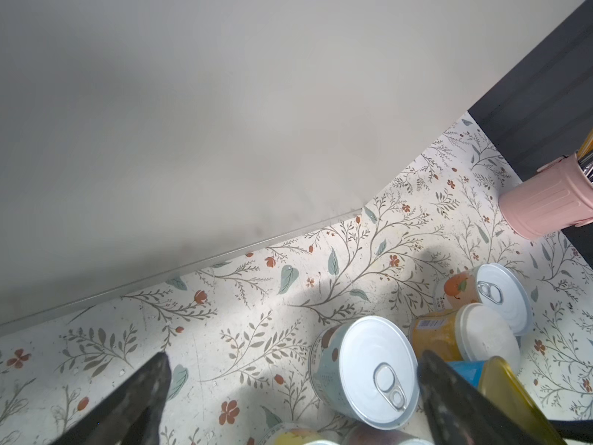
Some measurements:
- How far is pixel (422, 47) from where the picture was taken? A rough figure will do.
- roughly 110 mm
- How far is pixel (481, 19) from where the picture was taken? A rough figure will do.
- roughly 112 mm
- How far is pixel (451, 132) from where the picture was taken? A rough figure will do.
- roughly 514 mm
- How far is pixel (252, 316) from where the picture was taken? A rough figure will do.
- roughly 246 mm
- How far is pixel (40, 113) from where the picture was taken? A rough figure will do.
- roughly 67 mm
